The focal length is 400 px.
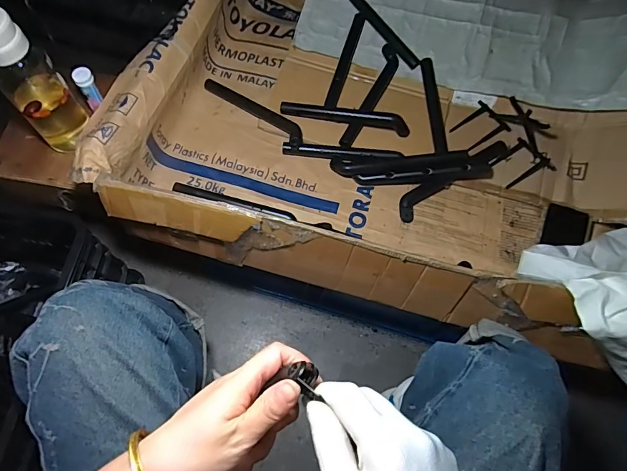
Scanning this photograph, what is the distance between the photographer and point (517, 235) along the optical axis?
737 millimetres

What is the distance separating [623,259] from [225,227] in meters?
0.610

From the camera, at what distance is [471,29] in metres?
0.815

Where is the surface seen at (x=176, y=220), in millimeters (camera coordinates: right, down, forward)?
(-209, -23, 592)

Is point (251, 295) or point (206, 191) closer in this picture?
point (206, 191)

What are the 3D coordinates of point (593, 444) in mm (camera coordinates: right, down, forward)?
(571, 427, 868)

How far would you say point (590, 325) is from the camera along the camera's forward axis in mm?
514

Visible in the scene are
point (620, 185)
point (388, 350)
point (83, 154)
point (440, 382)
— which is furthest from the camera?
point (388, 350)

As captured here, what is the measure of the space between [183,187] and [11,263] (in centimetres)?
45.8

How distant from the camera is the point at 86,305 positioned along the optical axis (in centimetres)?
42.7

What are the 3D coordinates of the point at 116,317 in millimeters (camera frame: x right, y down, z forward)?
(-225, 94, 440)

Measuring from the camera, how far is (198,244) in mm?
652

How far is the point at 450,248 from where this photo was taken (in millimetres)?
718

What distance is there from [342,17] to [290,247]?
20.19 inches

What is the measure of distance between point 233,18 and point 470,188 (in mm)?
603

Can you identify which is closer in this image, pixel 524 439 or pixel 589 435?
pixel 524 439

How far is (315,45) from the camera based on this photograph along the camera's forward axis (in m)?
0.809

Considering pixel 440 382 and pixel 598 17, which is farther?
pixel 598 17

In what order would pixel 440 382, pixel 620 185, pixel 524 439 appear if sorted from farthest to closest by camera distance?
pixel 620 185 → pixel 440 382 → pixel 524 439

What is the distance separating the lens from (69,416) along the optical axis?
0.394 metres

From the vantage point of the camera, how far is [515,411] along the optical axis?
1.299ft

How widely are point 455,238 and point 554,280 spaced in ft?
0.618

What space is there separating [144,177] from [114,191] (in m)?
0.131
